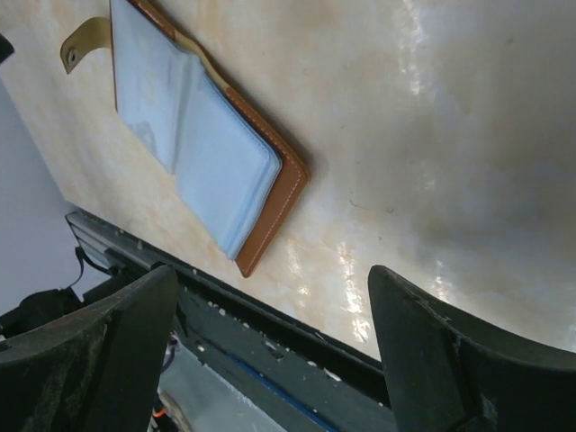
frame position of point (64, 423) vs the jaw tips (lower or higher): Lower.
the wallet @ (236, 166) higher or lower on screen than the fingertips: Higher.
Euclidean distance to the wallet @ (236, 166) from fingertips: 65 mm.
